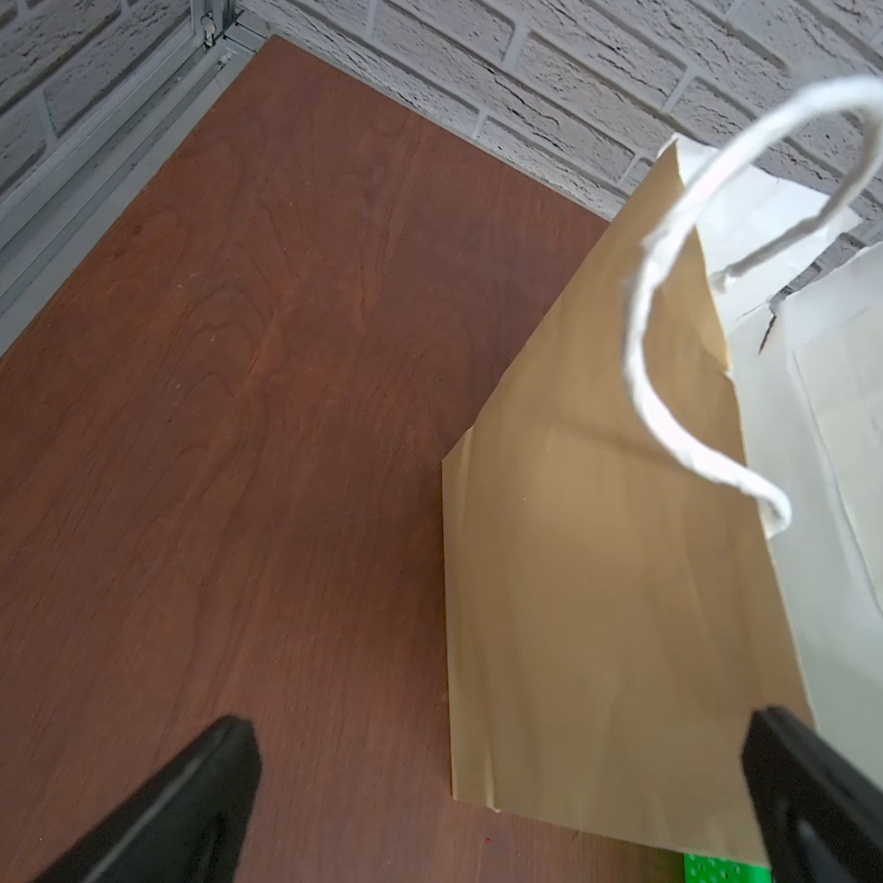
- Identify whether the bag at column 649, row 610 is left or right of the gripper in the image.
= right
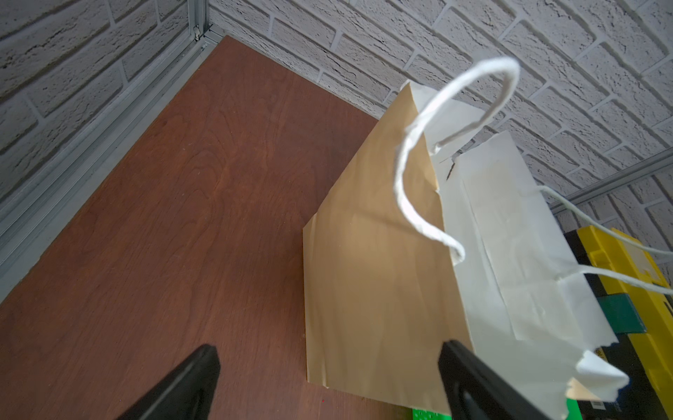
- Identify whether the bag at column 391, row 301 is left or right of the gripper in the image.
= right
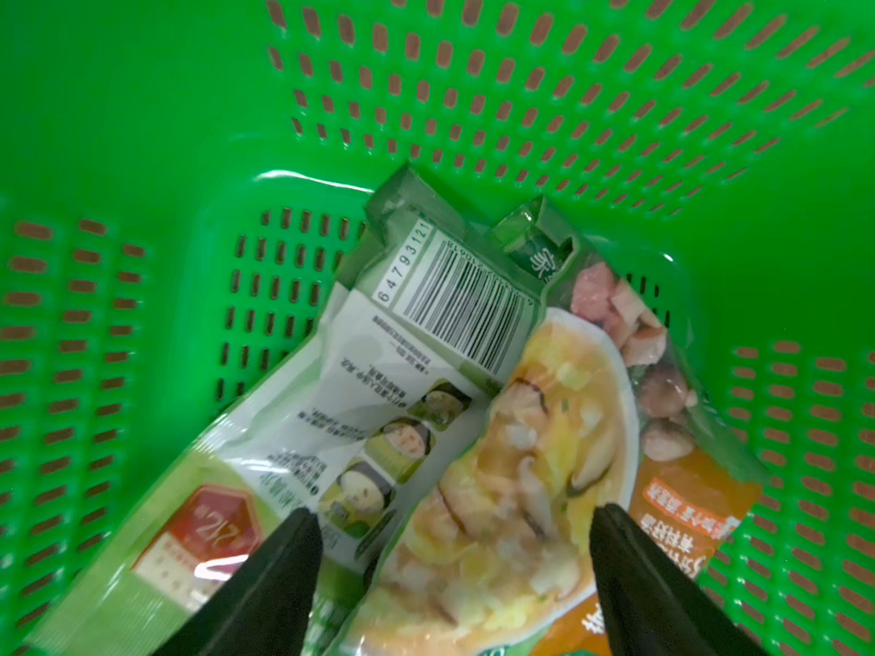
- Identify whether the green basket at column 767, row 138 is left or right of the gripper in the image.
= right
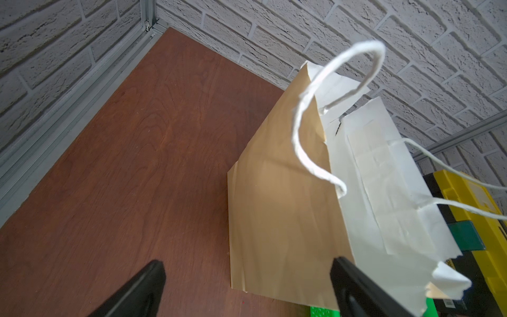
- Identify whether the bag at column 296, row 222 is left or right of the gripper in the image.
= right
